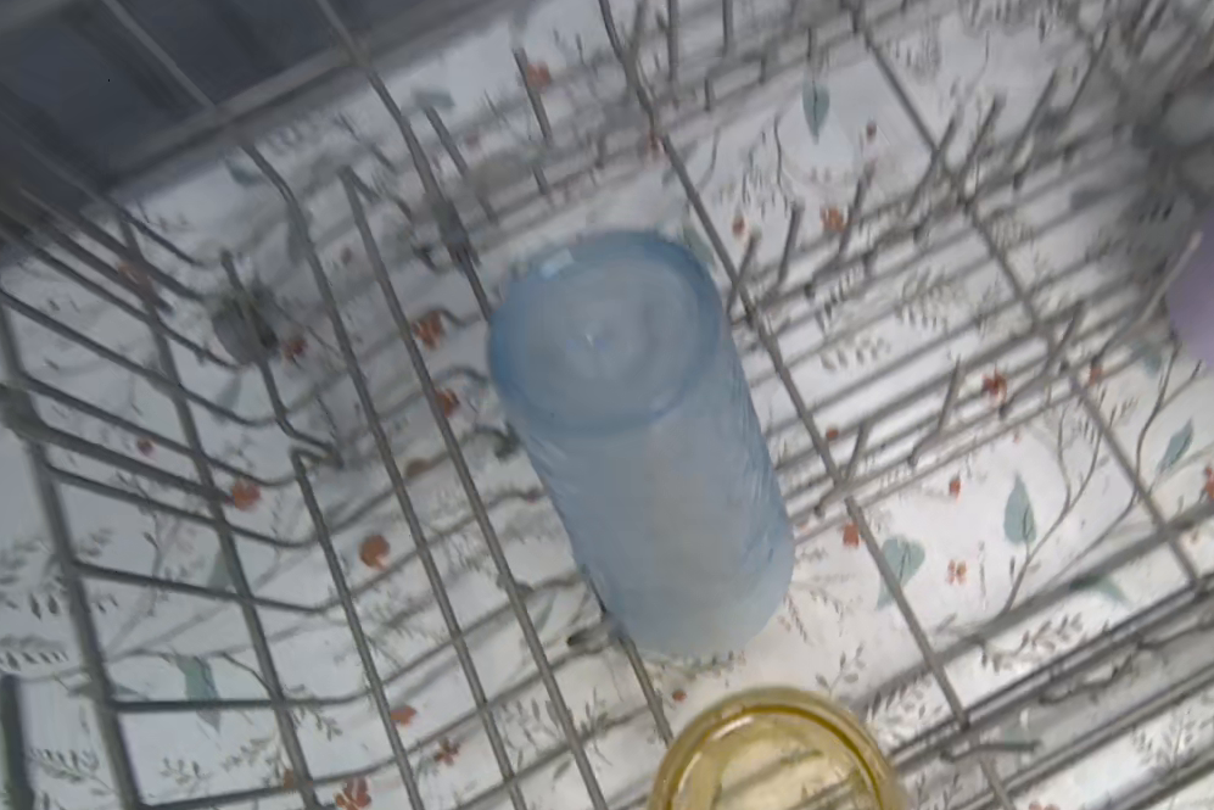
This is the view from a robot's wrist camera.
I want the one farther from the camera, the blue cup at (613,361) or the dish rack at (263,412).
The dish rack.

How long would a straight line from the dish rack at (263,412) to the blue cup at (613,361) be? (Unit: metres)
Approx. 0.288 m.

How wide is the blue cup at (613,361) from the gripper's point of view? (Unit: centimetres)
Approx. 6.3 cm.

